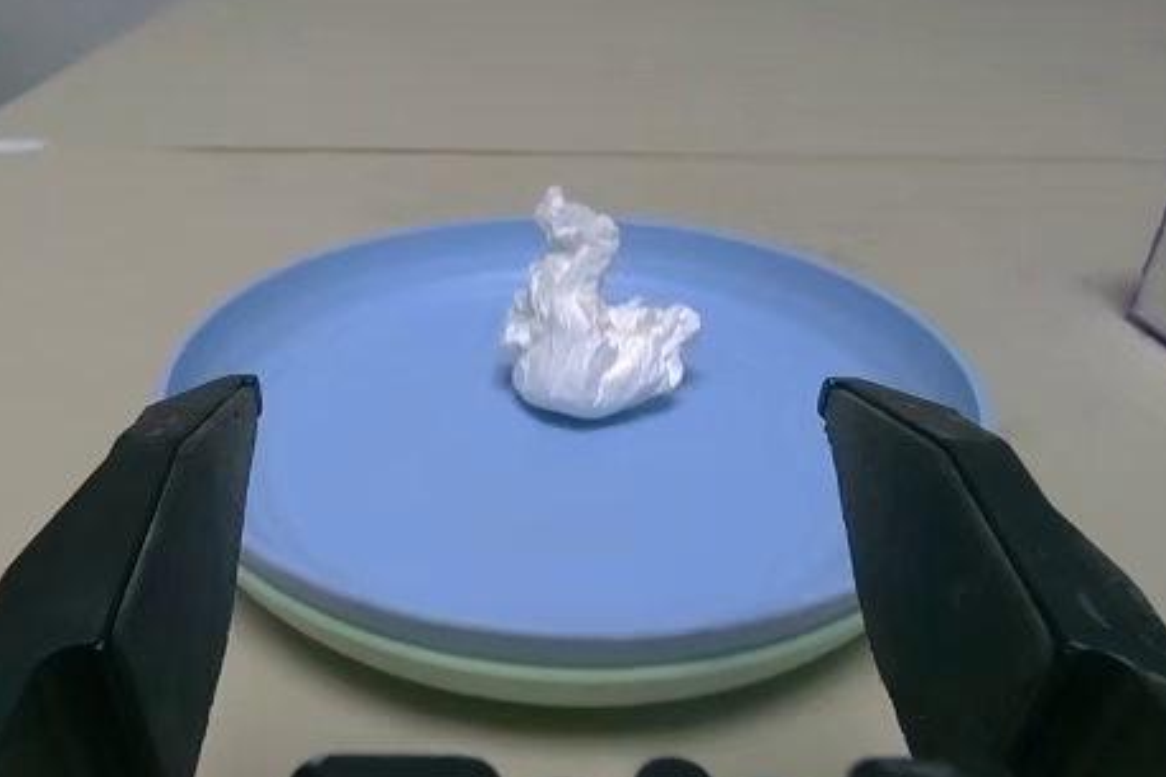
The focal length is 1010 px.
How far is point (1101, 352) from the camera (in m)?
0.311
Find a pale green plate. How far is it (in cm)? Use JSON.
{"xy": [548, 686], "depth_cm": 17.9}
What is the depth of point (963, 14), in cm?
74.0
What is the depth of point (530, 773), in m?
0.183
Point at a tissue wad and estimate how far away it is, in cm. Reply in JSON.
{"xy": [597, 324], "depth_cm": 25.8}
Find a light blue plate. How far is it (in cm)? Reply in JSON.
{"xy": [398, 477], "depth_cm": 24.5}
